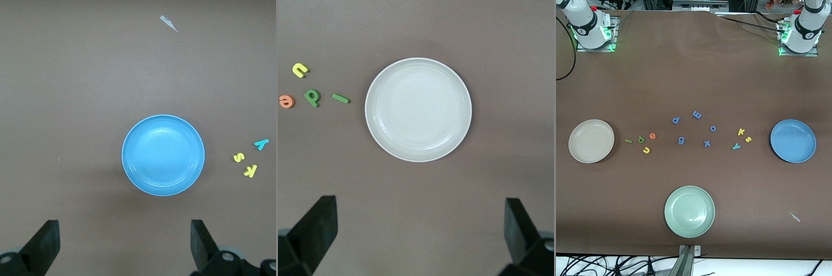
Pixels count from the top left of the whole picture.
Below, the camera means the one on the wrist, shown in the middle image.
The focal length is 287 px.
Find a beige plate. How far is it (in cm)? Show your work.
Pixel: (417, 110)
Opposite edges: (364, 109), (472, 109)
Size in the image = 472 − 364 = 108 px
Physical size ≈ 20.1 cm
Depth = focal length × physical size ÷ size in the image = 287 × 20.1 ÷ 108 = 53.4 cm
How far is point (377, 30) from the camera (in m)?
0.532
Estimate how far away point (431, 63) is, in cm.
52.2
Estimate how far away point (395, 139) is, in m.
0.559
